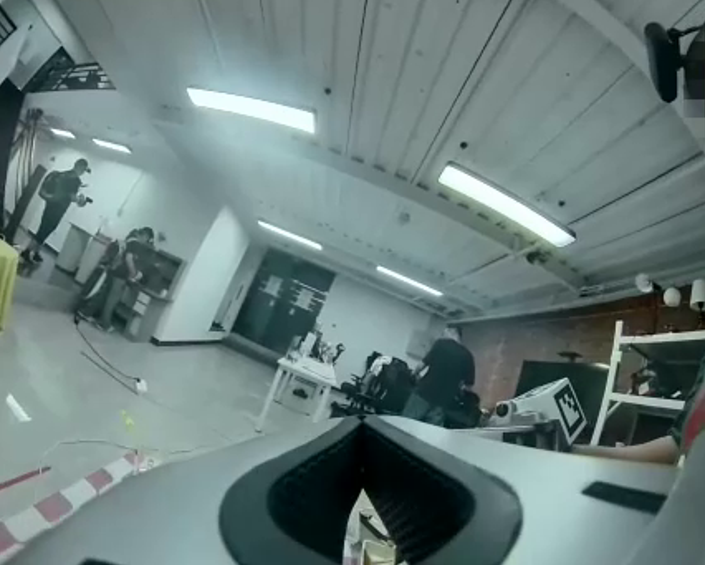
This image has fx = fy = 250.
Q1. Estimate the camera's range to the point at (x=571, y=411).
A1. 0.236 m

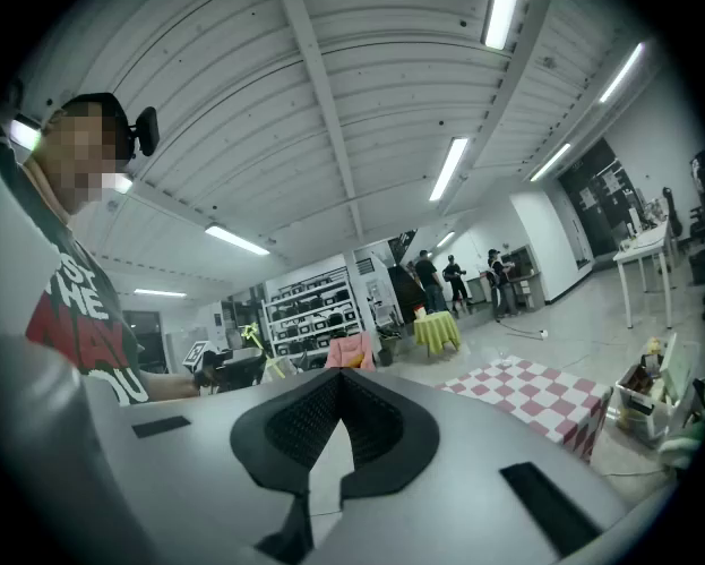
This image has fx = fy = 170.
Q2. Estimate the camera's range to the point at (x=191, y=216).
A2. 1.526 m

